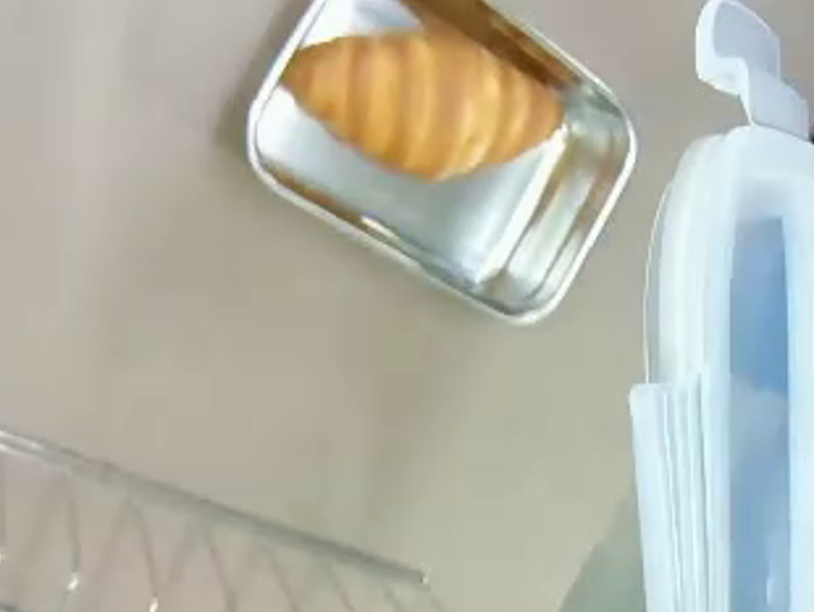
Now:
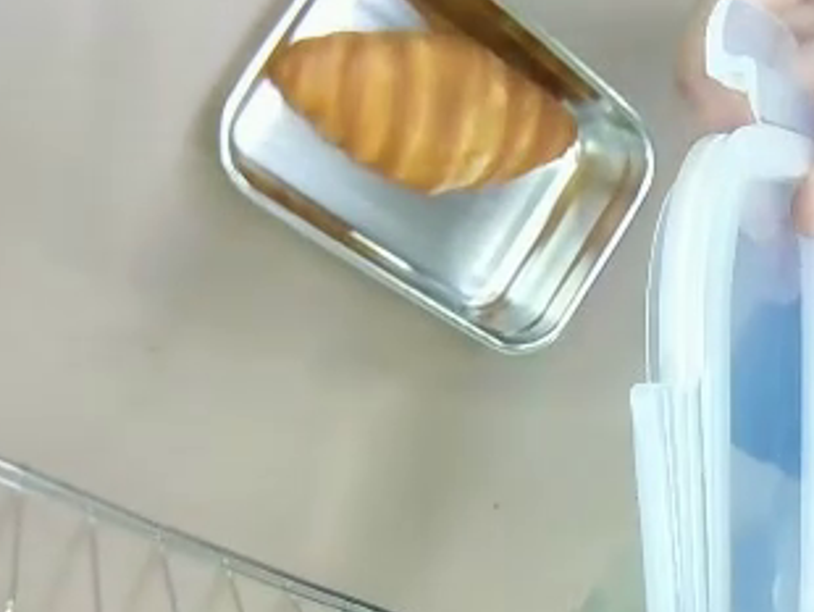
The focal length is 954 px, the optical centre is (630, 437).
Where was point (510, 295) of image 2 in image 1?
[510, 269]
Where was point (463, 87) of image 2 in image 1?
[460, 82]
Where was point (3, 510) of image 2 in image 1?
[52, 496]
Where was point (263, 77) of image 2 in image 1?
[280, 81]
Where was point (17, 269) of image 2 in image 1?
[58, 270]
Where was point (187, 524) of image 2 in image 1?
[225, 495]
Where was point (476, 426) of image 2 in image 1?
[484, 390]
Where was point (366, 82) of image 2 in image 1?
[373, 83]
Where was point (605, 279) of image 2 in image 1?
[597, 250]
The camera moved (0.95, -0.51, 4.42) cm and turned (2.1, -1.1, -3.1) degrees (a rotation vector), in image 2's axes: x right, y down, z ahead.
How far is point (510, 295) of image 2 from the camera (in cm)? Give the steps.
Match in image 1: (510, 269)
Lens distortion: small
Without the rotation = (510, 269) rotated by (-2.1, 1.1, 3.1) degrees = (537, 299)
Parallax in x = 537 - 510 = 27 px
Pixels from centre = 537 - 630 = -93 px
Depth = (focal length * move right - pixels from centre * move ahead) / parallax = (954 * 0.95 - (-93) * 4.42) / 27 = (906.3 - (-411.06)) / 27 = 1317.36 / 27 = 48.8 cm
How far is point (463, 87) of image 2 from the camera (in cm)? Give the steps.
Match in image 1: (460, 82)
Lens distortion: too large to triangulate
Estimated depth ≈ 38.7 cm
